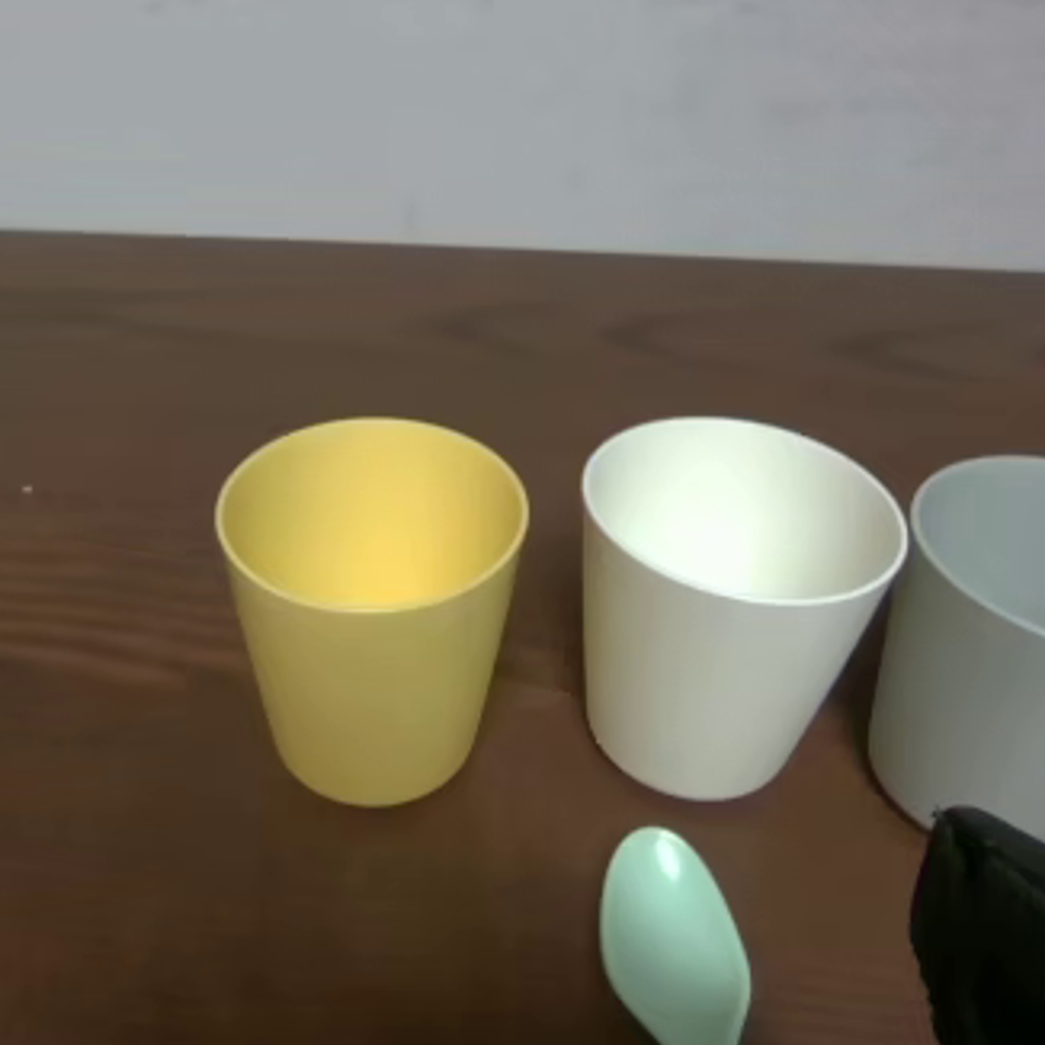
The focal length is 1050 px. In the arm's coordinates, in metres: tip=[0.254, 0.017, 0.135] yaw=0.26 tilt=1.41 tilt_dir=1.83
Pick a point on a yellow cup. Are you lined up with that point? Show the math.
Yellow cup: at (373, 504)
Spot straight below the gripper: below the image
Gap right in the image ≈ -0.006 m
Gap up in the image ≈ 0.180 m
Image right, in the arm's axes = (cos(yaw), sin(yaw)) = (cos(0.26), sin(0.26)) = (0.966, 0.257)
Image up, in the arm's axes = (-sin(yaw), cos(yaw)) = (-0.257, 0.966)
Move = gap right × image right + gap up × image up = -0.006 × (0.966, 0.257) + 0.180 × (-0.257, 0.966) = (-0.052, 0.172) m
Goal = tip + move = (0.254, 0.017) + (-0.052, 0.172) = (0.202, 0.189) m
Length of the move = √((-0.052)² + 0.172²) = 0.180 m
Lined up (within 0.02 m)? 0.180 ≥ 0.02, so no
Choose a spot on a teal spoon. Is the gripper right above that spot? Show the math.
Teal spoon: at (671, 947)
Spot straight below the gripper: below the image
Gap right in the image ≈ 0.067 m
Gap up in the image ≈ 0.077 m
Image right, in the arm's axes = (cos(yaw), sin(yaw)) = (cos(0.26), sin(0.26)) = (0.966, 0.257)
Image up, in the arm's axes = (-sin(yaw), cos(yaw)) = (-0.257, 0.966)
Move = gap right × image right + gap up × image up = 0.067 × (0.966, 0.257) + 0.077 × (-0.257, 0.966) = (0.045, 0.092) m
Goal = tip + move = (0.254, 0.017) + (0.045, 0.092) = (0.299, 0.109) m
Length of the move = √(0.045² + 0.092²) = 0.102 m
Lined up (within 0.02 m)? 0.102 ≥ 0.02, so no
